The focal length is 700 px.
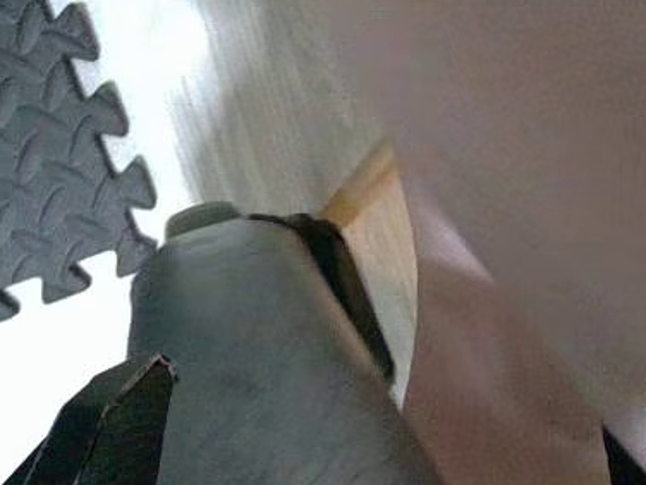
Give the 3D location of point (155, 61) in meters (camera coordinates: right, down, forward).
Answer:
(-0.136, -0.147, 0.589)

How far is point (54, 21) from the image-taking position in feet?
1.82

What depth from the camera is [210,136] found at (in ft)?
1.97

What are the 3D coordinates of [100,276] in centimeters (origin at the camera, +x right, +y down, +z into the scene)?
(-18.5, 2.9, 58.7)

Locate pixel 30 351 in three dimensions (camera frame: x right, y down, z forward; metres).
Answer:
(-0.245, 0.092, 0.582)

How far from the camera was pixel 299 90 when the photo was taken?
633 mm

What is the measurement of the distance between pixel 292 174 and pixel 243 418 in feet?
1.65

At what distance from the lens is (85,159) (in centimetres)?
56.3

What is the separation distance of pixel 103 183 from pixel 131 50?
109mm

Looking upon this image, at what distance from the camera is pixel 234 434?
0.13 meters

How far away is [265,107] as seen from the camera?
2.046 ft

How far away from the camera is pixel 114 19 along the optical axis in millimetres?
574

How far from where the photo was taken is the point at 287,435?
5.02 inches

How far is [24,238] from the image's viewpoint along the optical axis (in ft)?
1.80

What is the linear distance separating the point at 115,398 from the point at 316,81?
575 mm
